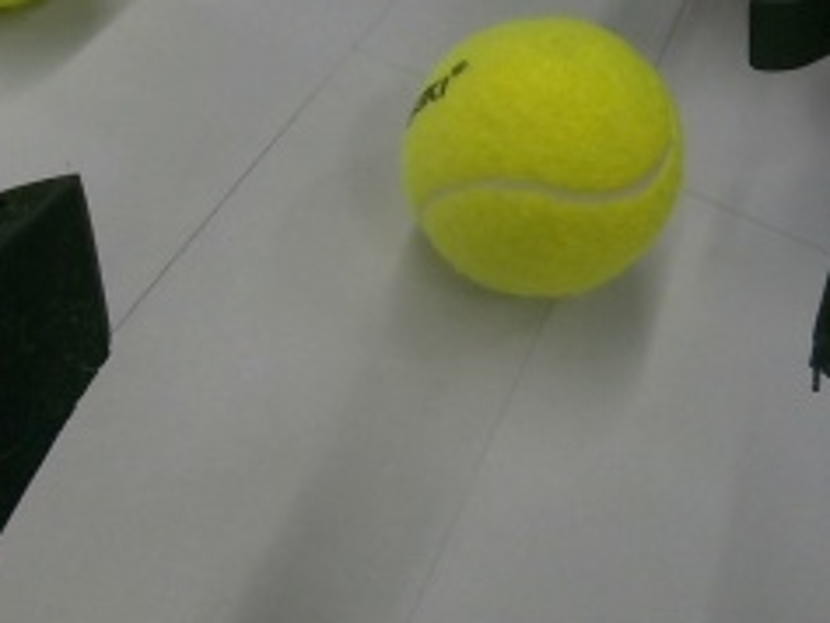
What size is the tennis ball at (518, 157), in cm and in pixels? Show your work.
Actual size: about 6.2 cm
Endpoints: (404, 157), (681, 157)
Size in pixels = 681 - 404 = 277 px
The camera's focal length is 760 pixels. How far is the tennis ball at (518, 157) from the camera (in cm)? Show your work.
Depth = focal length * actual size / size in pixels = 760 * 6.2 / 277 = 17.0 cm
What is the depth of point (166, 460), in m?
0.17
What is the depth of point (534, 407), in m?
0.18
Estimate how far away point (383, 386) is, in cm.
18.3
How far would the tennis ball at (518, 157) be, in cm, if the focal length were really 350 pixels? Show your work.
Depth = focal length * actual size / size in pixels = 350 * 6.2 / 277 = 7.8 cm
